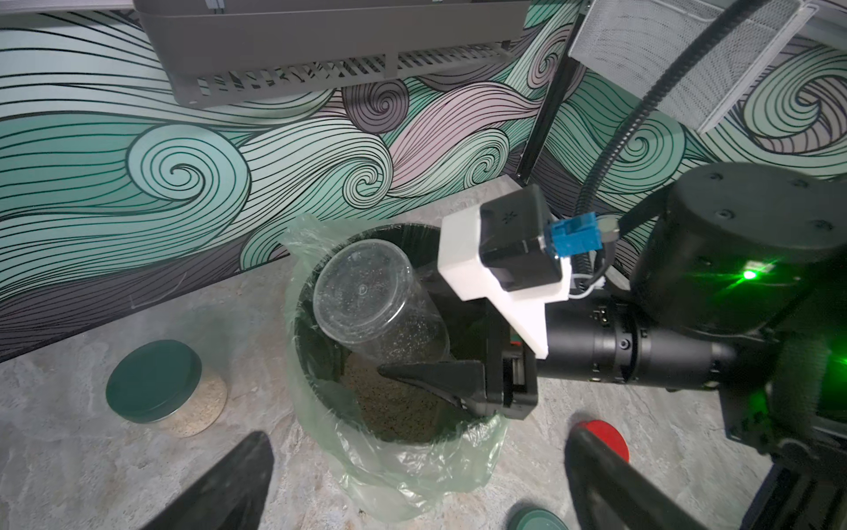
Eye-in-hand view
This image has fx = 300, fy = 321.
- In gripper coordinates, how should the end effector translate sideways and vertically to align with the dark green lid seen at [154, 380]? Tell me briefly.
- It's 29.2 cm to the left and 16.1 cm down.
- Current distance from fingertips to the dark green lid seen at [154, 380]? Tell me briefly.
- roughly 37.9 cm
